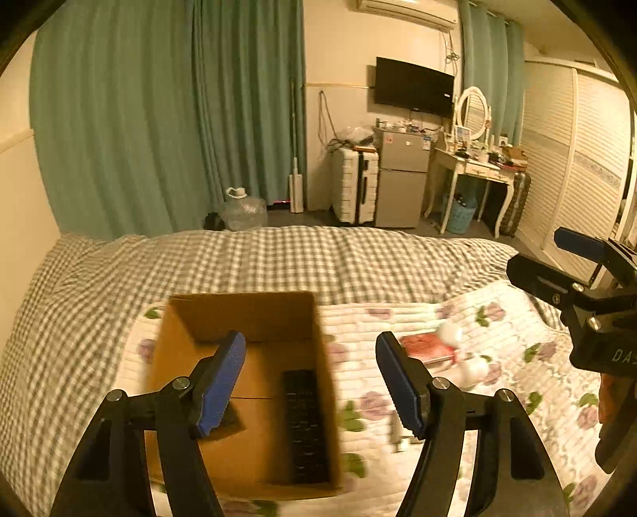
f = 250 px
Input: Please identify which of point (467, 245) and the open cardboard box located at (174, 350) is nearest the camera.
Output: the open cardboard box located at (174, 350)
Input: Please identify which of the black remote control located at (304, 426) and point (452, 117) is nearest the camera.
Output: the black remote control located at (304, 426)
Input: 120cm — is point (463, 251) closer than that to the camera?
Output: yes
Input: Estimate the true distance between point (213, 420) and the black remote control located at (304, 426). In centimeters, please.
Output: about 22.6cm
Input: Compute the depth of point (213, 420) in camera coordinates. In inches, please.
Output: about 2.7in
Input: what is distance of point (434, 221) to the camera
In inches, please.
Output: about 81.1in
